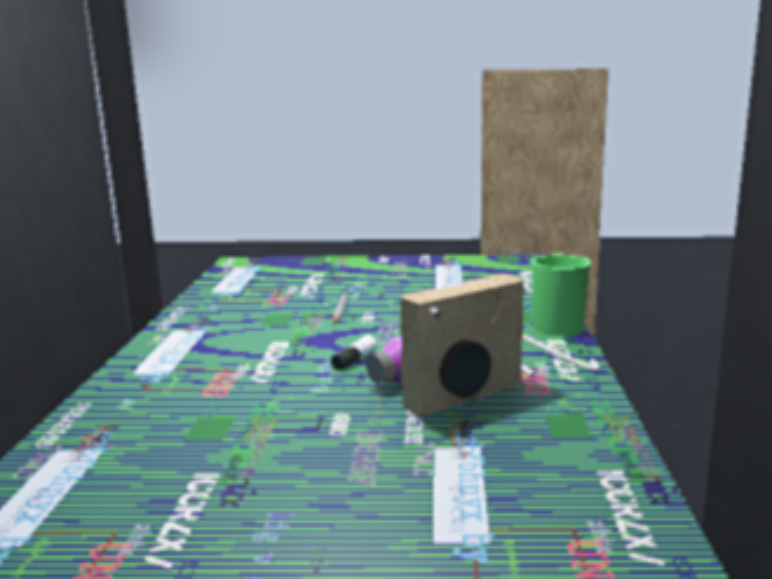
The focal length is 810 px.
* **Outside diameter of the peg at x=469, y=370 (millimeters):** 53 millimetres
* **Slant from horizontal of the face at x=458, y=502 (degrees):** 0°
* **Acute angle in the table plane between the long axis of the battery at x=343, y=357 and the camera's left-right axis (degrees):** 59°
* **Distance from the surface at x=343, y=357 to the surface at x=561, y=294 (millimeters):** 263 millimetres
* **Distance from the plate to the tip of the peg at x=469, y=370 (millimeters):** 12 millimetres
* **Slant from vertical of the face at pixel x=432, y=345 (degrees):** 1°
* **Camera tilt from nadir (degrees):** 75°
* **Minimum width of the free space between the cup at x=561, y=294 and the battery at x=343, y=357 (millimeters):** 194 millimetres
